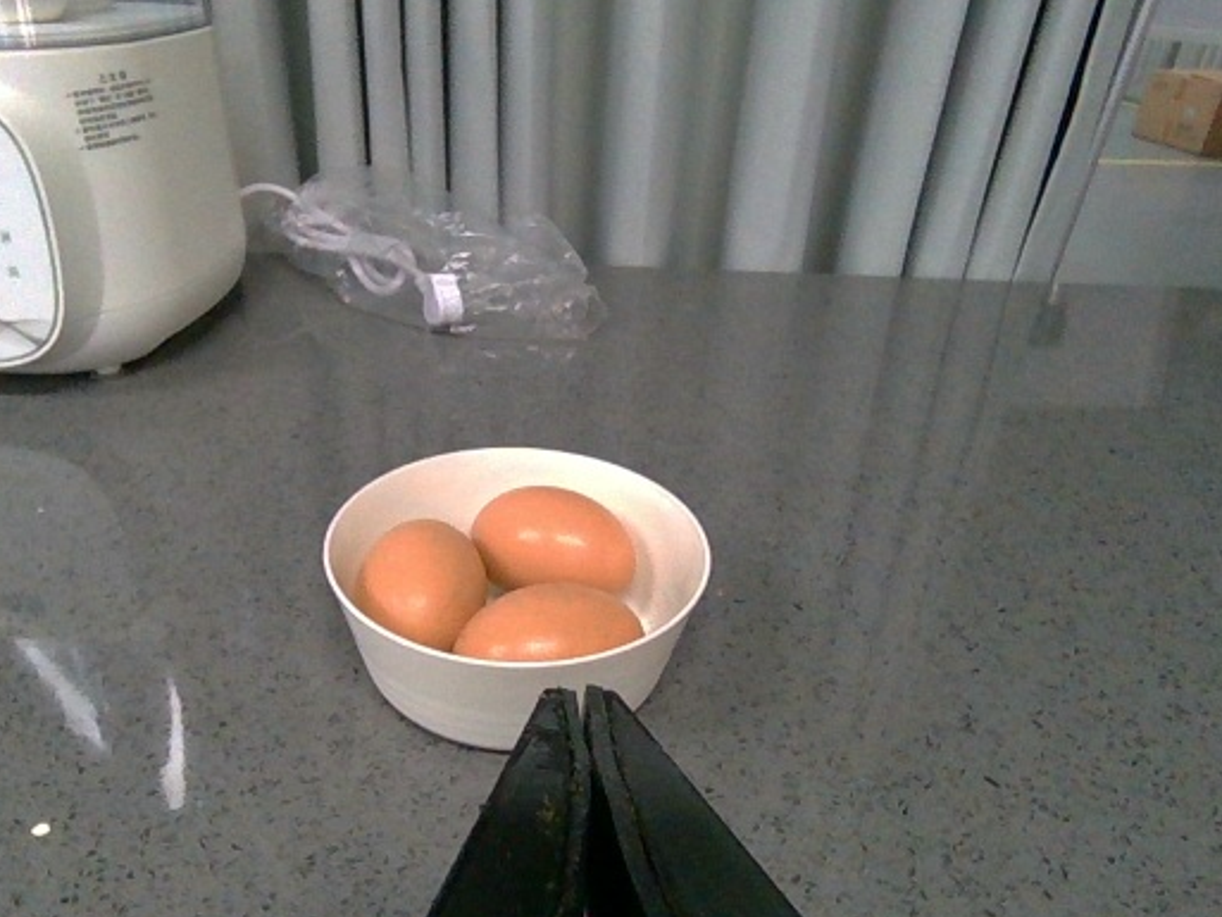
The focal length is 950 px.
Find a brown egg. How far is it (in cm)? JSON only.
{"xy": [539, 622], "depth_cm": 26.5}
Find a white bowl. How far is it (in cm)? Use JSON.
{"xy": [470, 701], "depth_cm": 25.9}
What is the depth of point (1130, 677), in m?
0.31
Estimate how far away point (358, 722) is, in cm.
29.1
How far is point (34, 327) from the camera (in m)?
0.46
